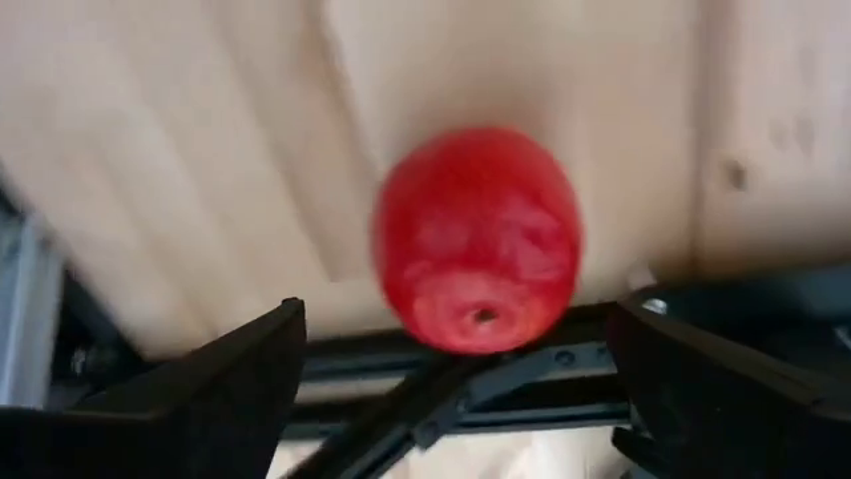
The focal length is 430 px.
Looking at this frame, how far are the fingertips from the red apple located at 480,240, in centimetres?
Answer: Estimated at 2.7 cm.
